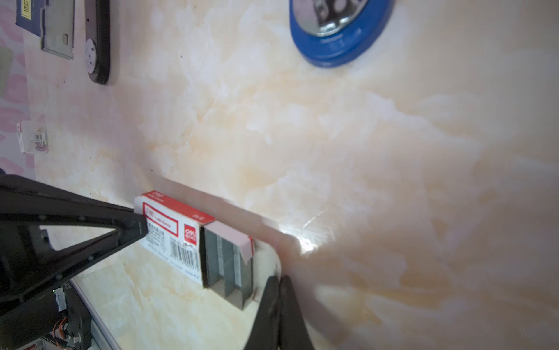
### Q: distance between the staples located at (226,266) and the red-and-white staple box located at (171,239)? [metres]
0.045 meters

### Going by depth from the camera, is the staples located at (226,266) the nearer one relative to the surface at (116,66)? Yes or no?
Yes

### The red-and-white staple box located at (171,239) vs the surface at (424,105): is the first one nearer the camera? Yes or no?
No

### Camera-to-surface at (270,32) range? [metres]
0.092 meters

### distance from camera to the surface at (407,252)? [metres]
0.069 meters

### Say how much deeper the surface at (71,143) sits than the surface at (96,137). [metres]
0.052 meters

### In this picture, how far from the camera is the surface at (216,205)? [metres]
0.121 meters

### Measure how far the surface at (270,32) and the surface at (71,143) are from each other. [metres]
0.335 meters

